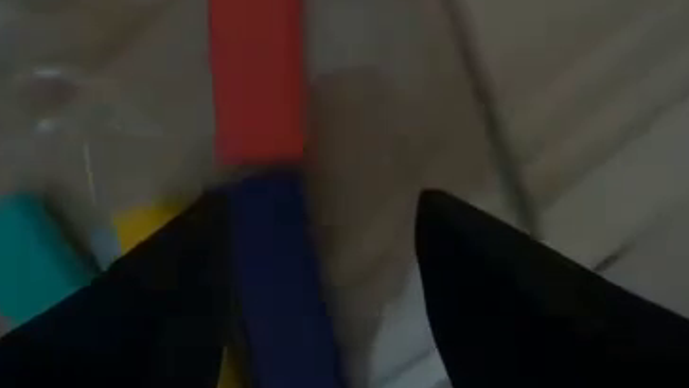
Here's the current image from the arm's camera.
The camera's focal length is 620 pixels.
Is the gripper's aim off the red plastic bar seen at (252, 17) by no more than 0.5 in? No.
Could you tell me the side and height adjustment to line the gripper up with the dark blue plastic bar seen at (282, 320) (inches)? Left by 0.3 in, down by 2.0 in.
By how much should the gripper move forward to bring its tips level with the red plastic bar seen at (252, 17) (inches)? ~2.7 in.
Please state the horizontal and vertical adjustment that aligns the gripper's axis with the teal stub seen at (23, 250). (Unit: inches) Left by 3.3 in, down by 1.6 in.
How far away along the pointing direction is the dark blue plastic bar seen at (282, 320) from the gripper fingertips (inches)? ~1.5 in.
Determine if the end effector, advanced 1.4 in along its pointing direction, would still be short of the teal stub seen at (23, 250). Yes.
